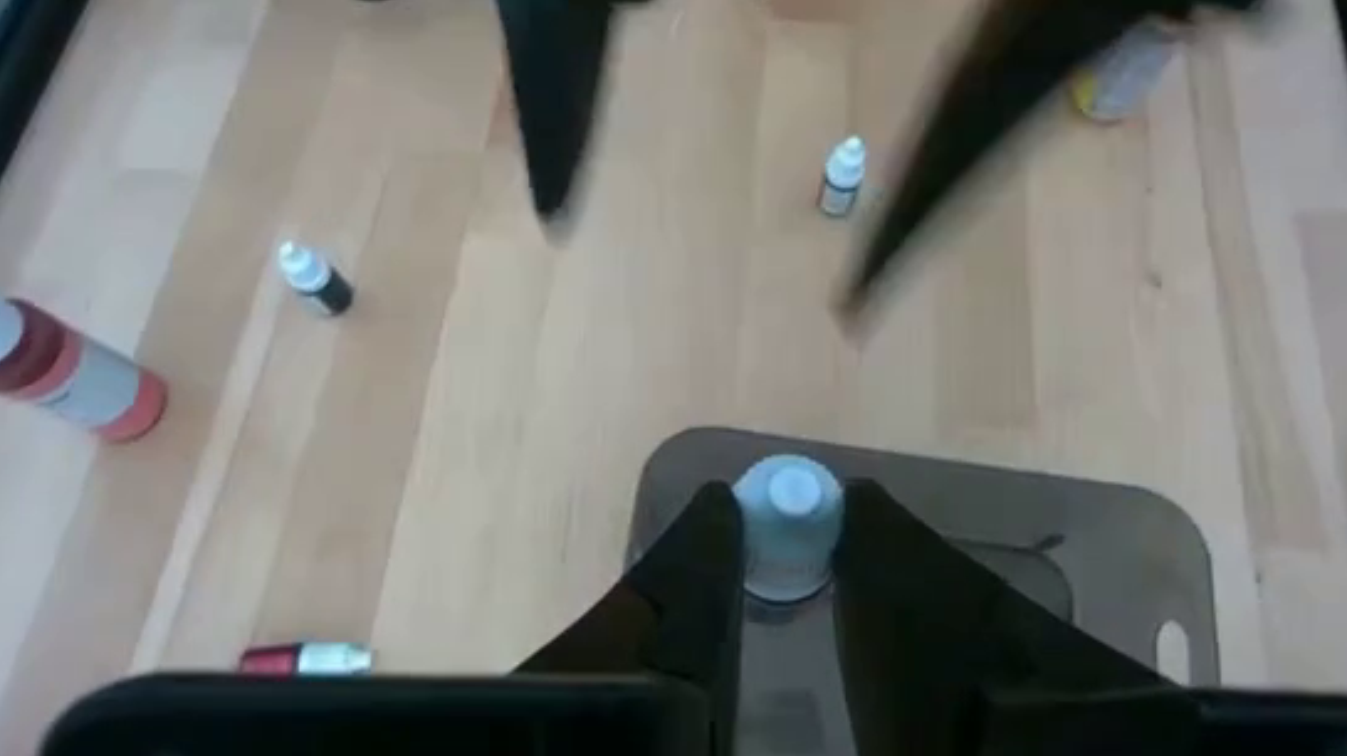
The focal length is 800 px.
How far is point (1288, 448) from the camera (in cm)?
37.2
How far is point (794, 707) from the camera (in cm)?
32.5
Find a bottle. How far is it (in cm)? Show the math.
Location: (8, 349)
Edges: (10, 396), (45, 312)
Span in the image = √((45 − 10)² + (396 − 312)²) = 91 px
Actual span ≈ 3.4 cm
Depth = focal length × actual span / span in the image = 800 × 3.4 / 91 = 29.9 cm
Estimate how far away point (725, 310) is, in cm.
39.0
